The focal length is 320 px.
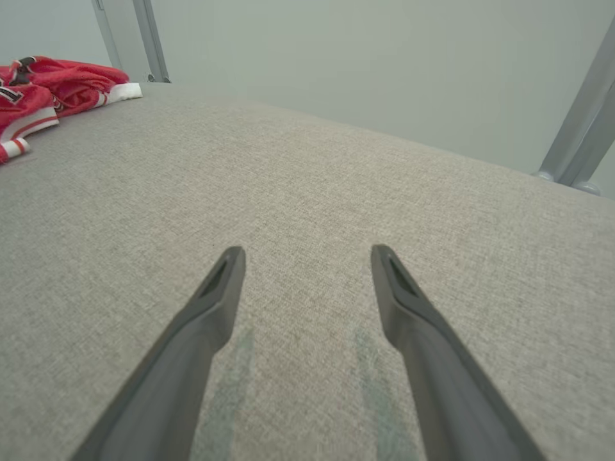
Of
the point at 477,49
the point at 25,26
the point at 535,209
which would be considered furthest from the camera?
the point at 25,26

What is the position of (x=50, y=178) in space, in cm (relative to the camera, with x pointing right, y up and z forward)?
(-19.3, 3.9, 22.5)

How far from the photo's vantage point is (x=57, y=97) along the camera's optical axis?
0.32 m

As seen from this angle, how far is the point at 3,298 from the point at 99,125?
0.734ft

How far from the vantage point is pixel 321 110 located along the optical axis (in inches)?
26.97

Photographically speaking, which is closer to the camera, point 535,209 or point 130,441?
point 130,441

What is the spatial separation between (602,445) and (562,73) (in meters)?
0.52

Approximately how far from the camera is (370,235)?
178mm

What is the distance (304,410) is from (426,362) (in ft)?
0.19

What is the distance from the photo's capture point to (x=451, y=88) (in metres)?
0.53

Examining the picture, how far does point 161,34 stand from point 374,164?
88.2 cm

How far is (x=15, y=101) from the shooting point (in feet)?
0.86

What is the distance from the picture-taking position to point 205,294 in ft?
0.27

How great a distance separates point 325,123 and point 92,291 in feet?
0.87

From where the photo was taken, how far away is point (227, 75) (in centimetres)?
78.0

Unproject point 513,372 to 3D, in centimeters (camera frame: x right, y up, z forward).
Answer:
(7.7, -5.3, 11.9)

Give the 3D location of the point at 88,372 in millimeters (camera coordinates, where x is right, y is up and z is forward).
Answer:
(-85, -56, 117)

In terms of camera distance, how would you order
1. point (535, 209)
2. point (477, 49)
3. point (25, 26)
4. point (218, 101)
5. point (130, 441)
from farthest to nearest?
point (25, 26) > point (477, 49) > point (218, 101) > point (535, 209) > point (130, 441)

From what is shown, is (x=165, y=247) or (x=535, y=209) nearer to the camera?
(x=165, y=247)

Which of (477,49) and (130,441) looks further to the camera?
(477,49)

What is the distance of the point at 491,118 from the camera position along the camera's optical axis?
51.9cm

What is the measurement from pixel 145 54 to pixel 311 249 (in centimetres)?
98.5

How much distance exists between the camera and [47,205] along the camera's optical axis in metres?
0.20
